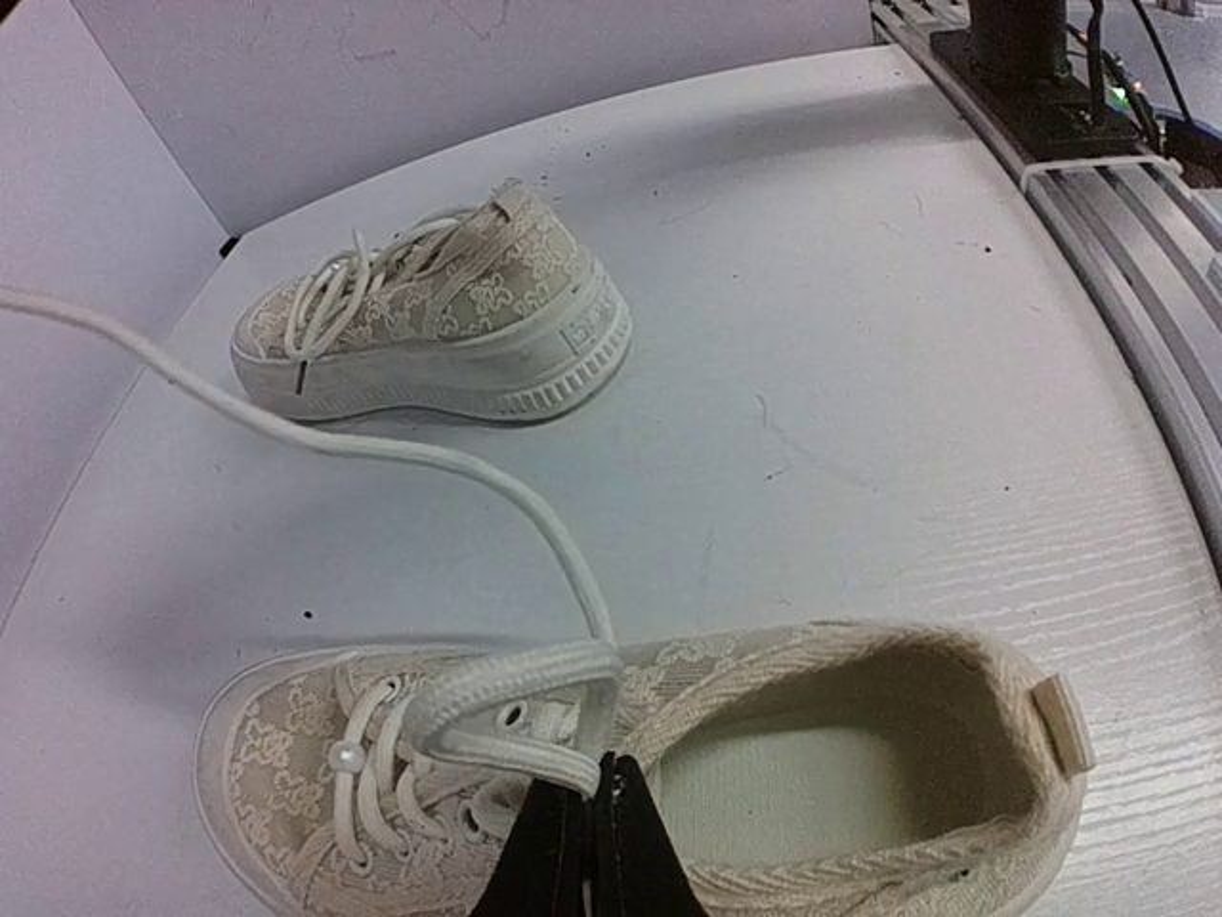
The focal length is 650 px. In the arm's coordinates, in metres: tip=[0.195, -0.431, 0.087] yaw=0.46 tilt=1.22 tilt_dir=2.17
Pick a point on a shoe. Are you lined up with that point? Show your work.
Shoe: pixel (485, 316)
Going straight down, the gripper lands at: (695, 837)
Gap right in the picture ≈ -0.055 m
Gap up in the picture ≈ 0.178 m
Picture right, in the arm's axes = (cos(yaw), sin(yaw)) = (cos(0.46), sin(0.46)) = (0.896, 0.444)
Picture up, in the arm's axes = (-sin(yaw), cos(yaw)) = (-0.444, 0.896)
Move = gap right × picture right + gap up × picture up = -0.055 × (0.896, 0.444) + 0.178 × (-0.444, 0.896) = (-0.128, 0.135) m
New position = tip + move = (0.195, -0.431) + (-0.128, 0.135) = (0.067, -0.296) m
Length of the move = √((-0.128)² + 0.135²) = 0.186 m
Lined up (within 0.02 m)? 0.186 ≥ 0.02, so no
